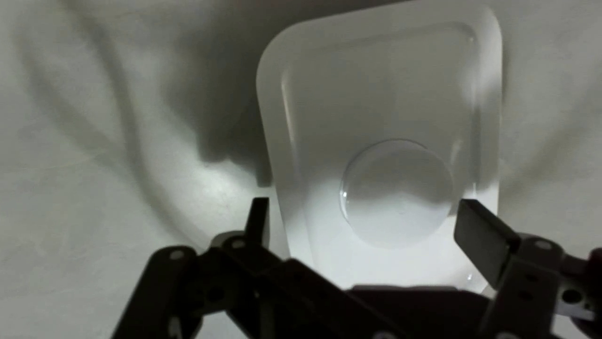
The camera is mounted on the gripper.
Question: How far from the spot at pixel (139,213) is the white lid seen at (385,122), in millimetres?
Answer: Around 139 mm.

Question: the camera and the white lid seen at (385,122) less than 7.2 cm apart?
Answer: No.

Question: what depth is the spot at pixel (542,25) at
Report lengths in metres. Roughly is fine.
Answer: Around 0.18 m.

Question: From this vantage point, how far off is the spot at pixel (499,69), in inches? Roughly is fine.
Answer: Around 7 in.

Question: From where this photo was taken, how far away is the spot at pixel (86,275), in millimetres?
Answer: Around 193 mm.

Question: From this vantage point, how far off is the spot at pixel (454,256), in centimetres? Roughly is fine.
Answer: Around 21 cm.

